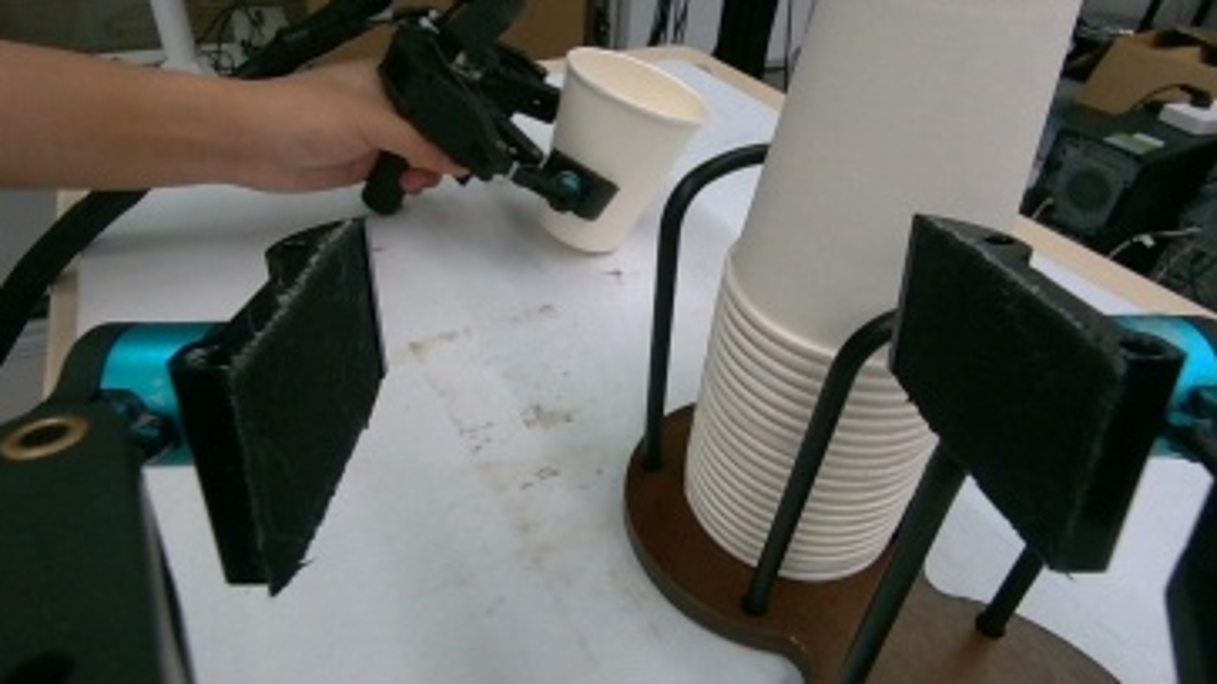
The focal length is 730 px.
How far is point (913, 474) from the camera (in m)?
0.22
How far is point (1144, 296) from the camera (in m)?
0.41
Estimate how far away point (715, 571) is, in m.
0.24
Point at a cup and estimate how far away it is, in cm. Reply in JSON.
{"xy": [631, 115], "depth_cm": 35.4}
